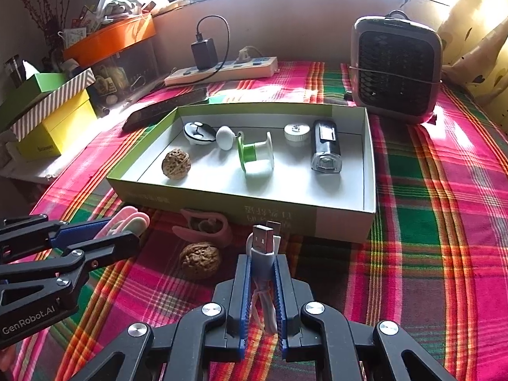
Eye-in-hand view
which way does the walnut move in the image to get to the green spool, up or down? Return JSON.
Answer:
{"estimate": "up"}
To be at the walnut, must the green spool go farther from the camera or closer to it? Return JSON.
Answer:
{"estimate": "closer"}
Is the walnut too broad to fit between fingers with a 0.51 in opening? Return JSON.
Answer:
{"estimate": true}
